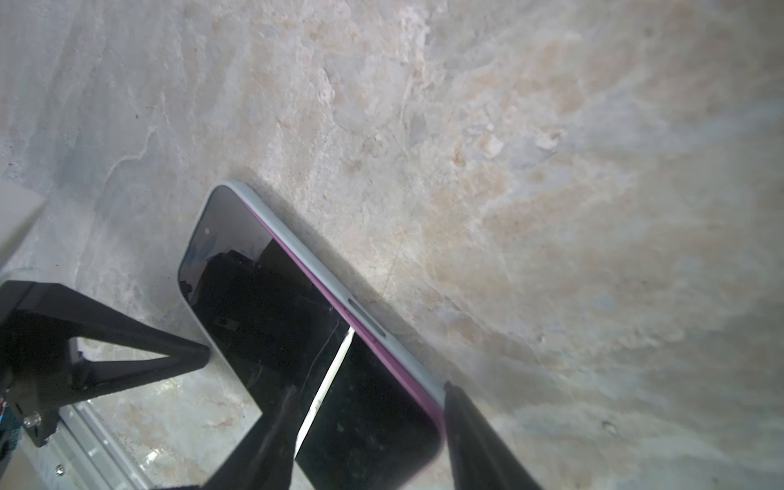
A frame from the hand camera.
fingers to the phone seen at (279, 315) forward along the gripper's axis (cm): 4.4
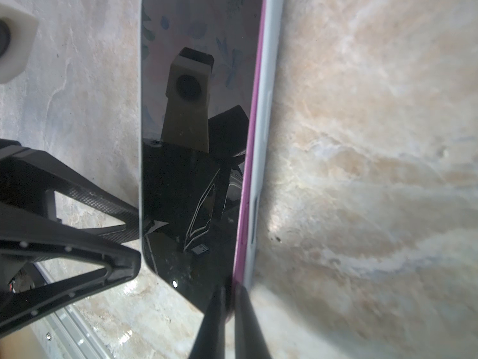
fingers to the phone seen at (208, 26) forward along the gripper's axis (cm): 5.3
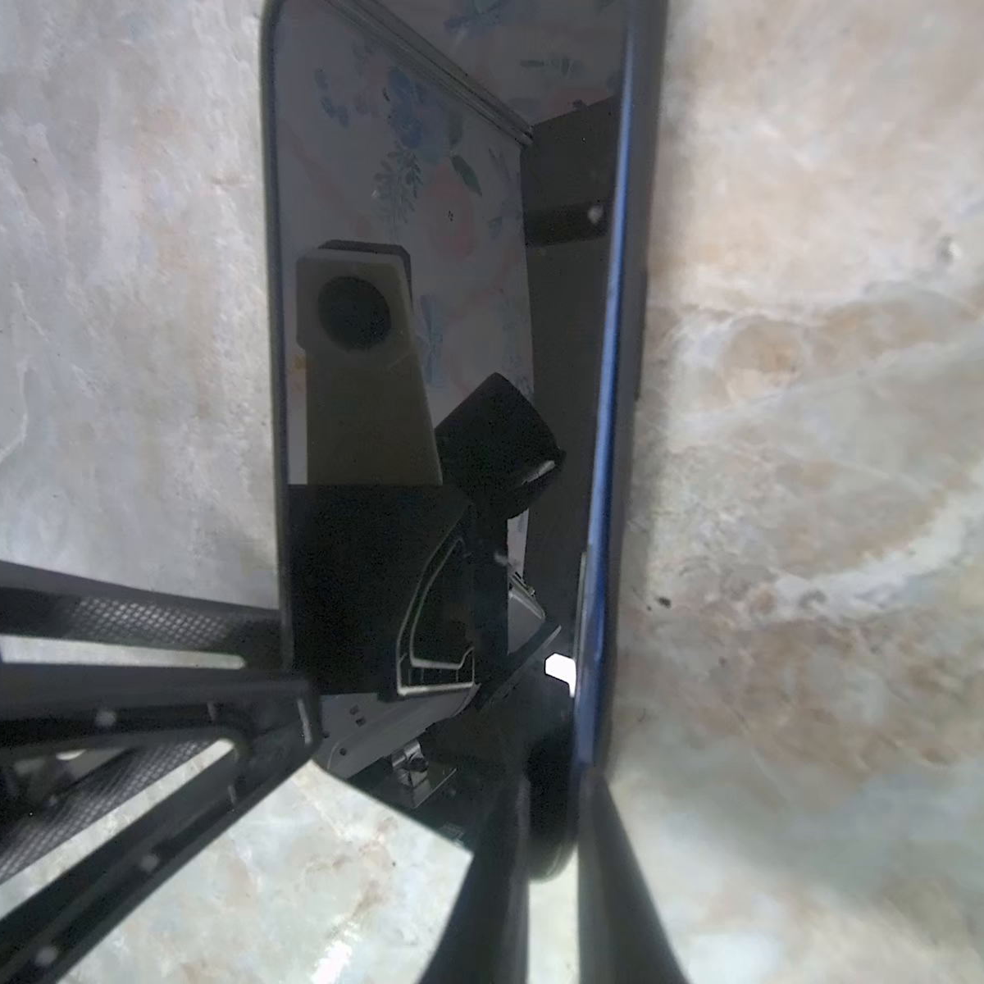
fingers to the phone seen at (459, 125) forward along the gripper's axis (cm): 5.2
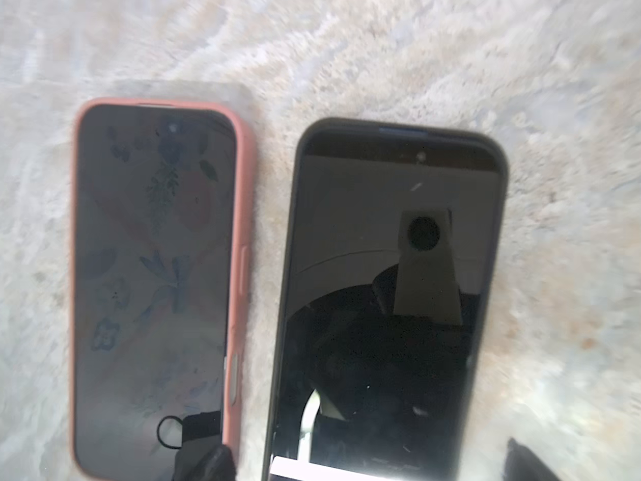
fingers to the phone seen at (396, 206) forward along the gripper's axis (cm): 5.3
